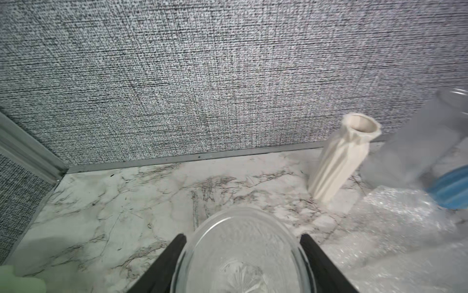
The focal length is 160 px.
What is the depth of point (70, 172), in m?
0.412
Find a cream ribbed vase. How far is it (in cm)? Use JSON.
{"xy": [345, 151], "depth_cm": 25.4}
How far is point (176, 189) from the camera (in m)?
0.375
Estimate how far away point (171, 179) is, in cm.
39.1
